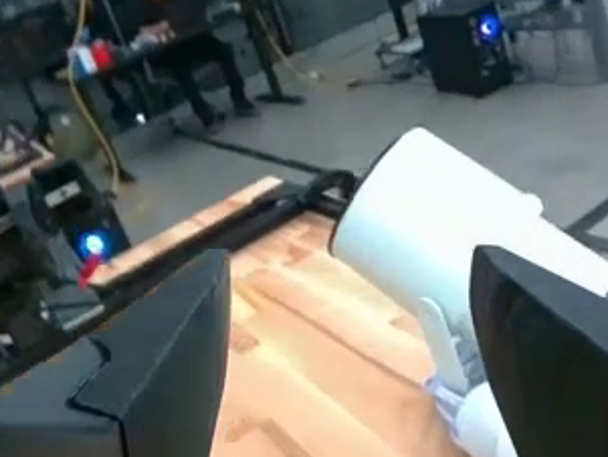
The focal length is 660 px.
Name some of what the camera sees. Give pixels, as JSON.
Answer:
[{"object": "coiled cord", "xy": [330, 203]}]

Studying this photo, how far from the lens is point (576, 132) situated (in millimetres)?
2826

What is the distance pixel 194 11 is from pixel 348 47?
64.09 inches

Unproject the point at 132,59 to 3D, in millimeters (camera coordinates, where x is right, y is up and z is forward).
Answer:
(-1115, 1096, 4191)

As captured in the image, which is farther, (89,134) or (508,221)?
(89,134)

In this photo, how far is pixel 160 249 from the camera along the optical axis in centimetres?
90.8

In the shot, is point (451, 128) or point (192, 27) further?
point (192, 27)

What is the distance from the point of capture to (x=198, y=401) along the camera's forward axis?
88 mm

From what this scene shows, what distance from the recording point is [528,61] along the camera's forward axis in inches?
139.93

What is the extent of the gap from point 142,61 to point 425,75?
191.4cm

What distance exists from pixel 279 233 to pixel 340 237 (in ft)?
1.386

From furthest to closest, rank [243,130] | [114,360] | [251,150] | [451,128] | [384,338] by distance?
[243,130] → [251,150] → [451,128] → [384,338] → [114,360]

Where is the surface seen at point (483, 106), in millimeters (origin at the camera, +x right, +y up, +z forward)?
(960, 655, 3479)

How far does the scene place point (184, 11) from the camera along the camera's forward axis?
4359mm

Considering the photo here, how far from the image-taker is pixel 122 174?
4.611 m

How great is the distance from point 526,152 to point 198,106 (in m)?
2.708

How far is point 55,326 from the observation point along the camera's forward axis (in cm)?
74.5

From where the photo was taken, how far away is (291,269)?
73.5 cm
